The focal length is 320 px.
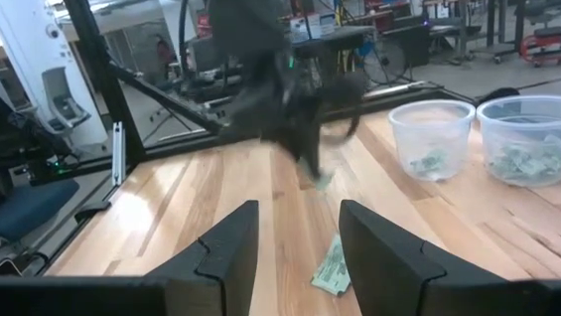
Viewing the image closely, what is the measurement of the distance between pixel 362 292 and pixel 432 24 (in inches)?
167.89

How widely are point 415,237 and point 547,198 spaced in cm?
39.0

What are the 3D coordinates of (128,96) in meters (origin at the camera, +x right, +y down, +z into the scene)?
(-0.355, -0.142, 0.737)

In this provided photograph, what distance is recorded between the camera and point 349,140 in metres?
0.621

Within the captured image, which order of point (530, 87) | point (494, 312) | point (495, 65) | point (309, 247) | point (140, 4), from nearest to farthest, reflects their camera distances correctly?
1. point (494, 312)
2. point (309, 247)
3. point (530, 87)
4. point (495, 65)
5. point (140, 4)

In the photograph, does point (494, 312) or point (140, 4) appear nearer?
point (494, 312)

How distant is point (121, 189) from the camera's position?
2.069 feet

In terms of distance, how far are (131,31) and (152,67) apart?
1.638ft

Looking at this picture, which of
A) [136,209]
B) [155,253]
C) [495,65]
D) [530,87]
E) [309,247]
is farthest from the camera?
[495,65]

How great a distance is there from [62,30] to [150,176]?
3.713 m

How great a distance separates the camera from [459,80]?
3.395 meters

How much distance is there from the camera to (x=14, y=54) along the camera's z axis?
128.38 inches

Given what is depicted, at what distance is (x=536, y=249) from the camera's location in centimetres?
30.4

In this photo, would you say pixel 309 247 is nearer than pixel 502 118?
Yes

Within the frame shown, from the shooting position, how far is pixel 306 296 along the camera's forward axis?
0.304 meters

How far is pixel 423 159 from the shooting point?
0.431 m

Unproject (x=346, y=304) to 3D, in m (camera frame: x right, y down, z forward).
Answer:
(0.058, 0.130, 0.288)

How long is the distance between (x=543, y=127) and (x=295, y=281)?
1.001 feet

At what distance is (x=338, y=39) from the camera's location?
46.05 inches

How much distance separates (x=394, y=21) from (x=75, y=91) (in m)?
3.643

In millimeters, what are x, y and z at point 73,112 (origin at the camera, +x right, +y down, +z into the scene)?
(-2276, -497, 3447)

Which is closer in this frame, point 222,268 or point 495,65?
point 222,268

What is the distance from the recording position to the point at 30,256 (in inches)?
16.69
